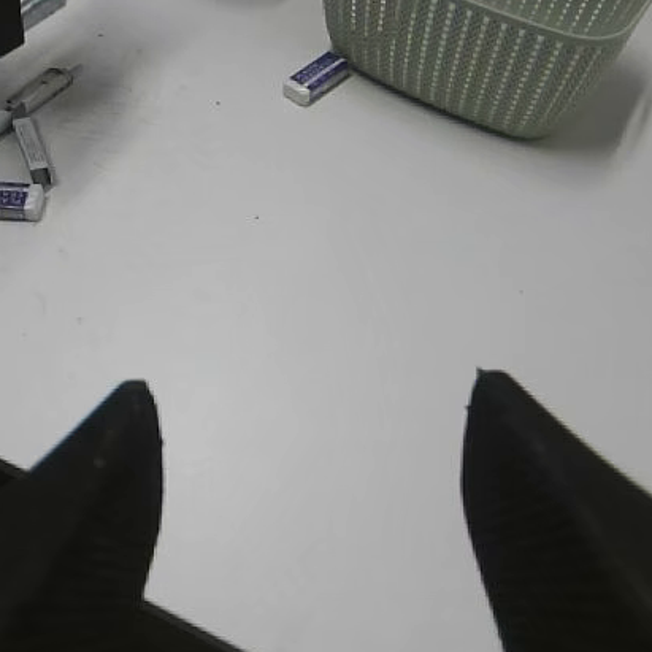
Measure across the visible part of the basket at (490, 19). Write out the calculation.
Physical size ≈ 19.5 cm
Edge pixels: (327, 30), (633, 30)
Apparent size = 633 − 327 = 306 px
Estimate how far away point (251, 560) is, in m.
0.330
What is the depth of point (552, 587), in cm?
8.6
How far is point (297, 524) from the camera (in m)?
0.341
